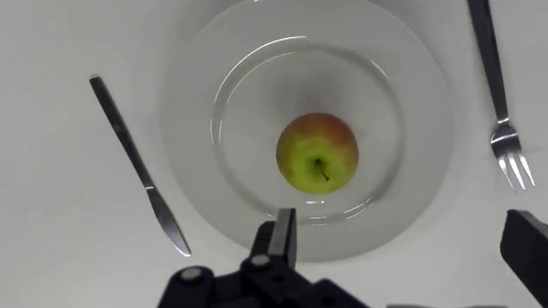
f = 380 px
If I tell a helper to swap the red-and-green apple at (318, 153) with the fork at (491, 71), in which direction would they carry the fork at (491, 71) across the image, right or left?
Left.
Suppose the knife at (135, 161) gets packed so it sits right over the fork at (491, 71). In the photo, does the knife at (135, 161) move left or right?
Right.
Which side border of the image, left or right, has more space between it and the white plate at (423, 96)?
Left.
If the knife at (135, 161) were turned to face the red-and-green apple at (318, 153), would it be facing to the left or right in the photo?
Right.
